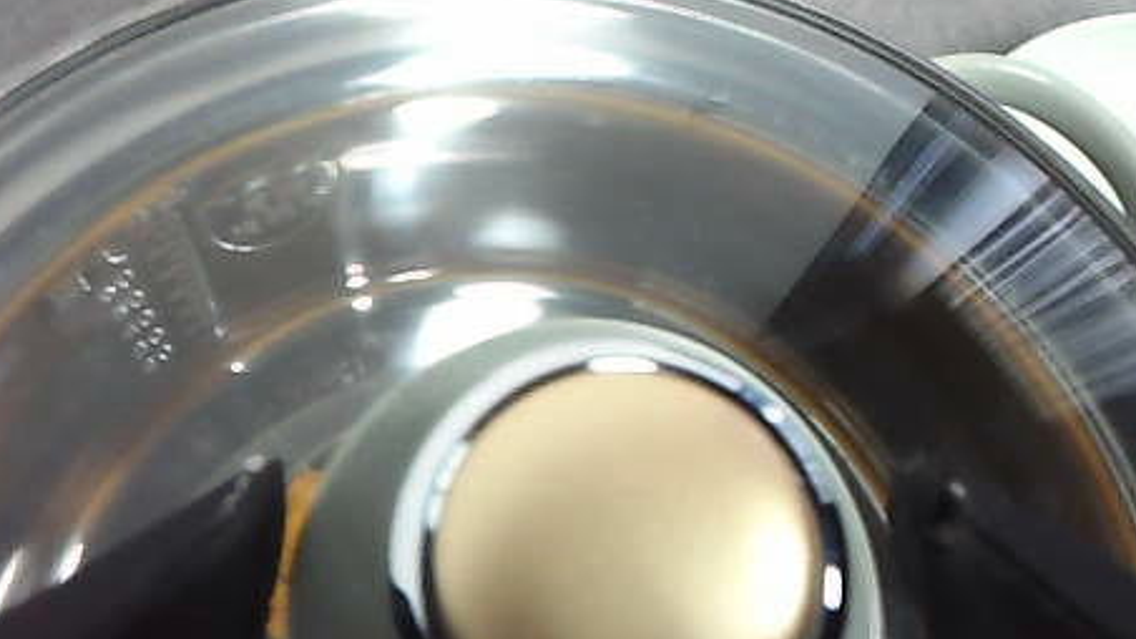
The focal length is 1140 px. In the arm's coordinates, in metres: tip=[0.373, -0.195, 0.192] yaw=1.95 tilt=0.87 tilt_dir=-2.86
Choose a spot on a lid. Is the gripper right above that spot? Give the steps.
Lid: at (317, 179)
Spot straight below the gripper: (591, 494)
Offset right in the image ≈ -0.045 m
Offset up in the image ≈ 0.077 m
Image right, in the arm's axes = (cos(yaw), sin(yaw)) = (cos(1.95), sin(1.95)) = (-0.370, 0.929)
Image up, in the arm's axes = (-sin(yaw), cos(yaw)) = (-0.929, -0.370)
Move = offset right * image right + offset up * image up = -0.045 * (-0.370, 0.929) + 0.077 * (-0.929, -0.370) = (-0.055, -0.070) m
Target = tip + move = (0.373, -0.195) + (-0.055, -0.070) = (0.318, -0.265) m
Distance to move = sqrt((-0.055)^2 + (-0.070)^2) = 0.089 m
Lined up (within 0.02 m)? 0.089 >= 0.02, so no
